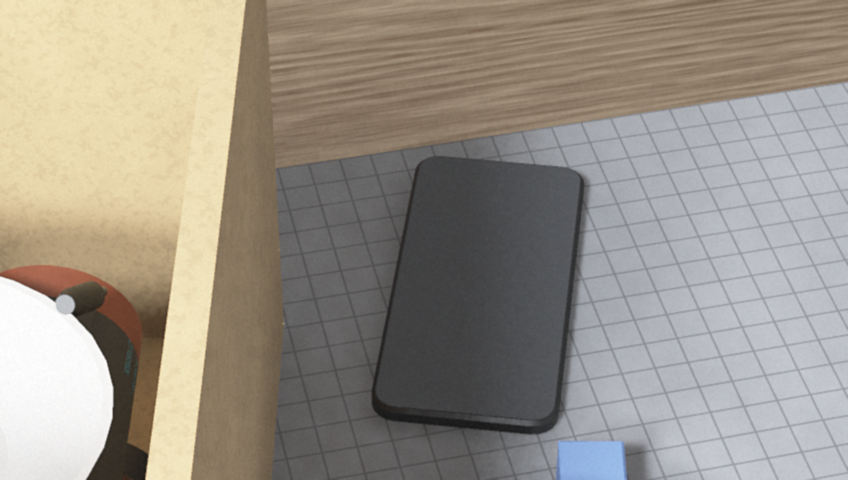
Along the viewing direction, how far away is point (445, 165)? 98.0 cm
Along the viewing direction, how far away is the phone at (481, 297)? 92.0 cm
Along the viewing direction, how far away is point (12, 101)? 82.4 cm
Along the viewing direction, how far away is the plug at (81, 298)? 72.6 cm
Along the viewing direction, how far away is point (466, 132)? 202.4 cm
